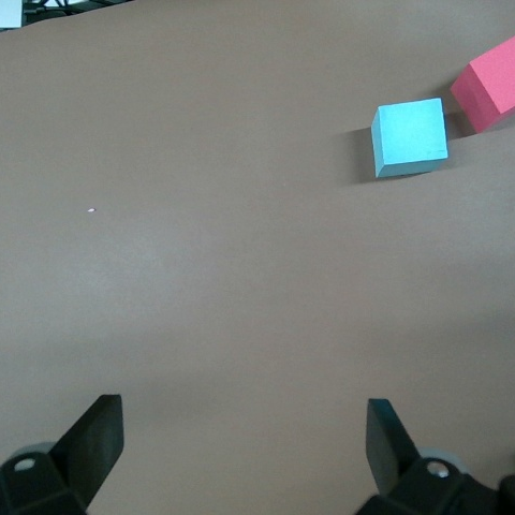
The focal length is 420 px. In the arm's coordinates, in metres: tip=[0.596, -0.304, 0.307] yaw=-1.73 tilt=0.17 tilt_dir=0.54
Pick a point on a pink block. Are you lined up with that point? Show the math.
Pink block: pixel (500, 83)
Where the gripper would land: (293, 326)
Gap right in the image ≈ 0.209 m
Gap up in the image ≈ 0.238 m
Image right, in the arm's axes = (cos(yaw), sin(yaw)) = (cos(-1.73), sin(-1.73)) = (-0.159, -0.987)
Image up, in the arm's axes = (-sin(yaw), cos(yaw)) = (0.987, -0.159)
Move = gap right · image right + gap up · image up = 0.209 · (-0.159, -0.987) + 0.238 · (0.987, -0.159) = (0.202, -0.244) m
New position = tip + move = (0.596, -0.304) + (0.202, -0.244) = (0.798, -0.548) m
Distance to move = √(0.202² + (-0.244)²) = 0.317 m
Lined up (within 0.02 m)? 0.317 ≥ 0.02, so no
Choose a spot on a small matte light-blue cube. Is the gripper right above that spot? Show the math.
Small matte light-blue cube: pixel (408, 131)
Where the gripper would land: (293, 326)
Gap right in the image ≈ 0.122 m
Gap up in the image ≈ 0.196 m
Image right, in the arm's axes = (cos(yaw), sin(yaw)) = (cos(-1.73), sin(-1.73)) = (-0.159, -0.987)
Image up, in the arm's axes = (-sin(yaw), cos(yaw)) = (0.987, -0.159)
Move = gap right · image right + gap up · image up = 0.122 · (-0.159, -0.987) + 0.196 · (0.987, -0.159) = (0.174, -0.152) m
New position = tip + move = (0.596, -0.304) + (0.174, -0.152) = (0.770, -0.456) m
Distance to move = √(0.174² + (-0.152)²) = 0.231 m
Lined up (within 0.02 m)? 0.231 ≥ 0.02, so no
